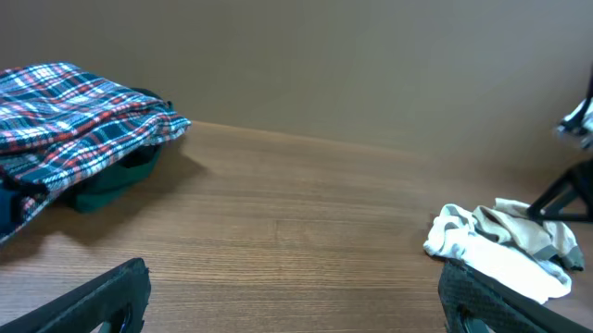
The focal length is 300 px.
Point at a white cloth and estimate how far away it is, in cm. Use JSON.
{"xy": [536, 277], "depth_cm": 39.6}
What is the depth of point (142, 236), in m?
0.314
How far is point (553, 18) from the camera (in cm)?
57.8
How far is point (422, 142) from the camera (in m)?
0.700
